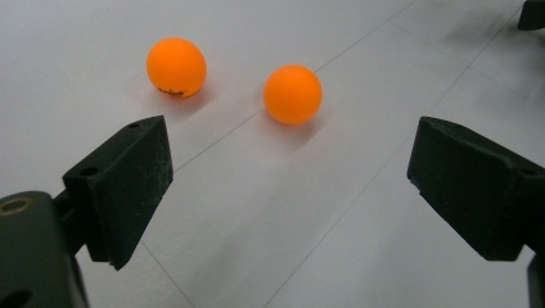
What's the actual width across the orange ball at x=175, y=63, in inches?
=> 1.5
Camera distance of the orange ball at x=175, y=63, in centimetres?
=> 17.9
